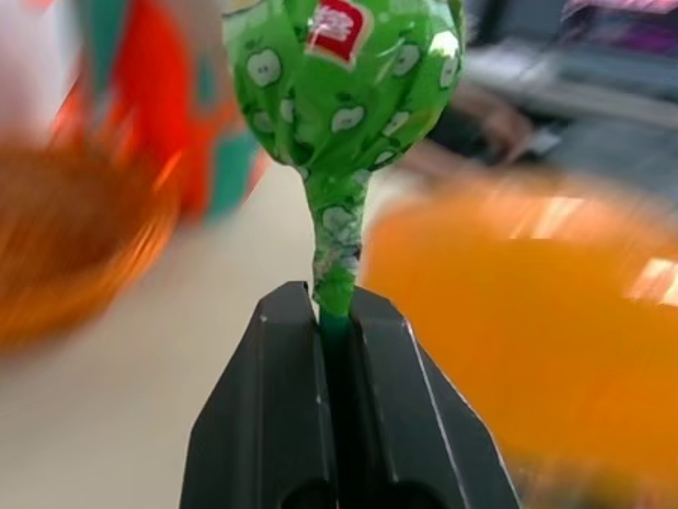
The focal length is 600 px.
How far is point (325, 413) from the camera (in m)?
0.064
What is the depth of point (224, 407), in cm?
6.7
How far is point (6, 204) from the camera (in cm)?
49.8
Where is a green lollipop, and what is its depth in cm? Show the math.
Location: (343, 27)
Opposite edges: (267, 151), (457, 77)
Span in the image = √((457 − 267)² + (151 − 77)²) = 204 px
Physical span ≈ 2.8 cm
Depth = focal length × physical span ÷ span in the image = 600 × 2.8 ÷ 204 = 8.2 cm
